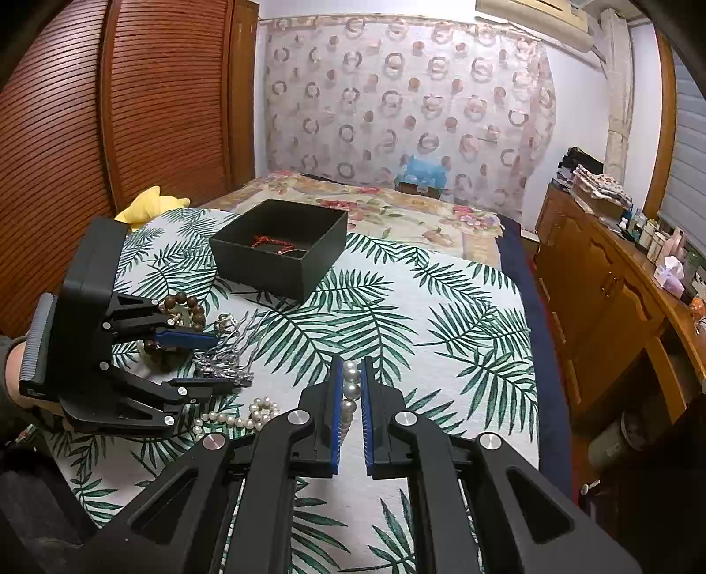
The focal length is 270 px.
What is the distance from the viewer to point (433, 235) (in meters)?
1.062

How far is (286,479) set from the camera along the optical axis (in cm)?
5.2

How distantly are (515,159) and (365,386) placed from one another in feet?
6.973

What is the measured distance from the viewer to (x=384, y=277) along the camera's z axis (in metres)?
0.332

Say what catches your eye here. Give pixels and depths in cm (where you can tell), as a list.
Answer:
- wooden dresser (618, 300)
- yellow plush toy (150, 205): 62.7 cm
- open black box (283, 245): 37.4 cm
- cloth (382, 327): 27.0 cm

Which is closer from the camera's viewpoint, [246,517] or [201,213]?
[246,517]

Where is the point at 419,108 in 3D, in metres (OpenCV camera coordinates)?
(0.495, -1.377, 1.589)

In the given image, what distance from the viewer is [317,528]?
0.129 metres

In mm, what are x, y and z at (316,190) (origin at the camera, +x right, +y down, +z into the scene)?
(-193, -583, 1383)

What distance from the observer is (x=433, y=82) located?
1423 millimetres

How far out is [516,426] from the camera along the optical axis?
18.4cm

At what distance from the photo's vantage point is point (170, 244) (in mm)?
379

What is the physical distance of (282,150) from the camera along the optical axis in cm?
207.6

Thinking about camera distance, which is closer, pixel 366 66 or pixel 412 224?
pixel 412 224

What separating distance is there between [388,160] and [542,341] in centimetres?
174.8

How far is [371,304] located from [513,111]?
78.90 inches

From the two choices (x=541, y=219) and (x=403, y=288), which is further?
(x=541, y=219)

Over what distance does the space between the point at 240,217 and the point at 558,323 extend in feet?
5.435
